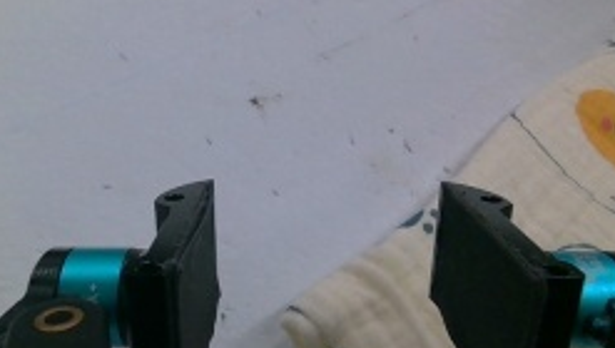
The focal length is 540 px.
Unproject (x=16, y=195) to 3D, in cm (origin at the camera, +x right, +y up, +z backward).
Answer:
(-9.3, -0.7, -16.5)

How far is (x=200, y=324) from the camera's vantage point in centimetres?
8.5

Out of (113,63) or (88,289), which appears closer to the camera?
(88,289)

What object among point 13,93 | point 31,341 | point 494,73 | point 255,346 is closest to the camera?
point 31,341

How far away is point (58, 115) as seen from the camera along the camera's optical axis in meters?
0.190

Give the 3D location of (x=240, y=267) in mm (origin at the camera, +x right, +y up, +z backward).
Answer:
(-20, -28, -161)

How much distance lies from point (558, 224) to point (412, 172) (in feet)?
0.165

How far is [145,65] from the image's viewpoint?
0.213 meters

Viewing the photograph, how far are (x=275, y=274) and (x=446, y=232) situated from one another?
66 mm

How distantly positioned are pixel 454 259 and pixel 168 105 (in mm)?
132

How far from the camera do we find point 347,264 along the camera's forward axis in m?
0.153

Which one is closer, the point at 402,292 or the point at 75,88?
the point at 402,292

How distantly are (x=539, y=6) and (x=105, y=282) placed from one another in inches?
10.71

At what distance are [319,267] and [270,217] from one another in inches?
0.92

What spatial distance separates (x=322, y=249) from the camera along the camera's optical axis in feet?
0.555

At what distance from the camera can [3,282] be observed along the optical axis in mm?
146

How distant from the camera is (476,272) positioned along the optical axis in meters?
0.092

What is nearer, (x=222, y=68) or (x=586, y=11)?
(x=222, y=68)

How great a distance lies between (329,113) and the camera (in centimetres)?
21.0

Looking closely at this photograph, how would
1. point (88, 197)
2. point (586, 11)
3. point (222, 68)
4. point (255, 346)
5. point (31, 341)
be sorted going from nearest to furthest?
1. point (31, 341)
2. point (255, 346)
3. point (88, 197)
4. point (222, 68)
5. point (586, 11)

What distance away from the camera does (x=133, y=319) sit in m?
0.072

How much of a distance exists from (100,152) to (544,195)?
151 millimetres

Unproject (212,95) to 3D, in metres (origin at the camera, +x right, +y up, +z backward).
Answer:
(-0.037, 0.030, -0.207)
